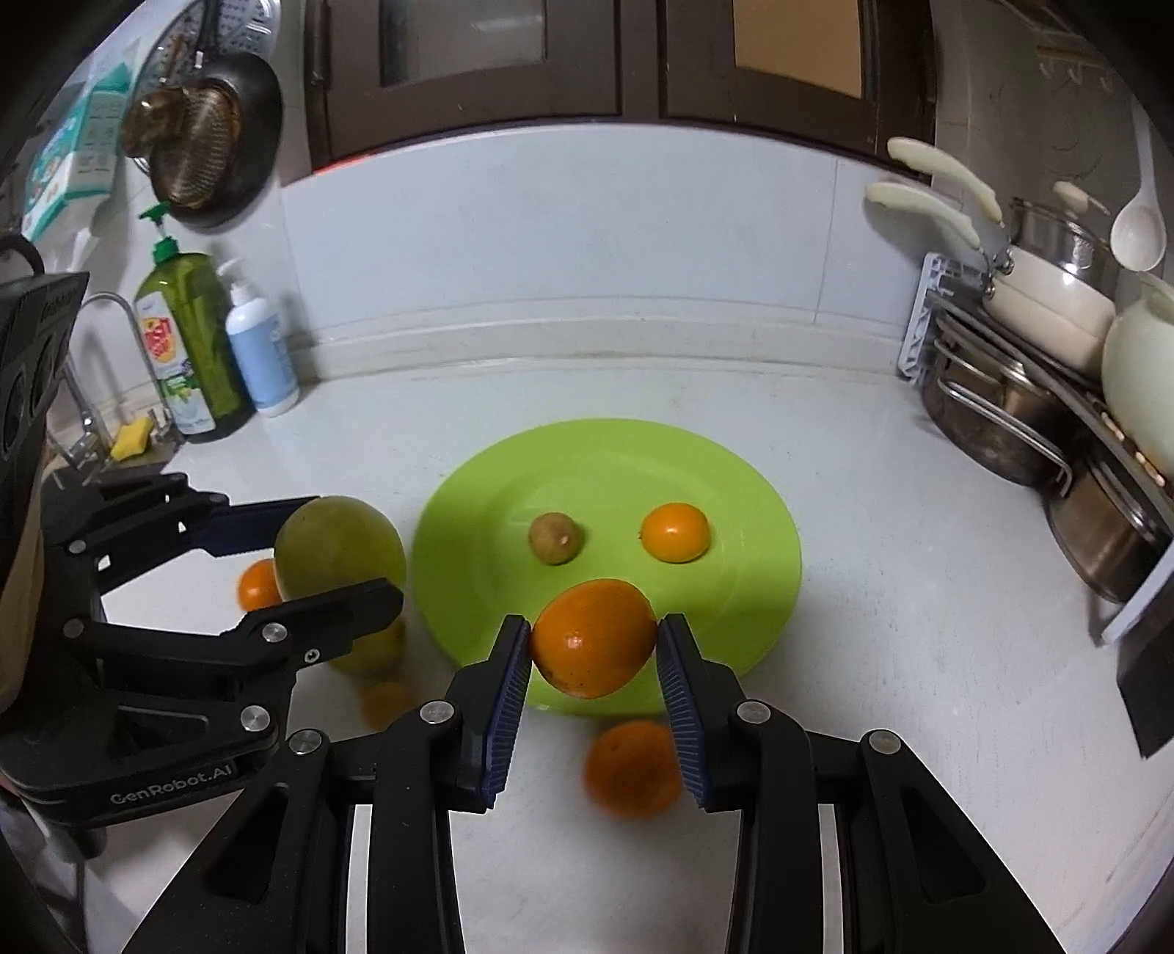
> To stop the big yellow-green fruit at [336, 541] from being pushed sideways into the brown fruit at [556, 538], which side of the big yellow-green fruit at [336, 541] should a stopper go on, left or right, as the camera sees it?
Right
> If a torch held at the camera lights two identical objects, which ends up lit more weakly, the brown fruit at [556, 538] or the big yellow-green fruit at [336, 541]?
The brown fruit
> If the big yellow-green fruit at [336, 541] were nudged away from the picture's centre line, which way would it travel, left or right?
Left
